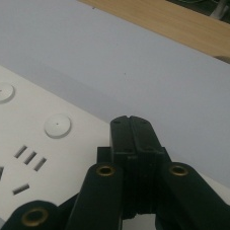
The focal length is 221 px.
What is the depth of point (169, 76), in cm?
18.6
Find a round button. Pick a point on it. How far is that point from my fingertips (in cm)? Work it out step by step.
Where the fingertips would meet: at (121, 134), depth ≈ 11.2 cm
Round button: at (57, 125), depth ≈ 11.9 cm
Forward = object depth - fingertip depth = 11.9 - 11.2 = 0.7 cm
Right of the fingertips ≈ -3.4 cm
Down from the fingertips ≈ -0.5 cm
Straight-line distance = sqrt(forward^2 + right^2 + down^2) = sqrt(0.7^2 + (-3.4)^2 + (-0.5)^2) = 3.5 cm
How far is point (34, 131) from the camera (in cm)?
11.8
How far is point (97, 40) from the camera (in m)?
0.207
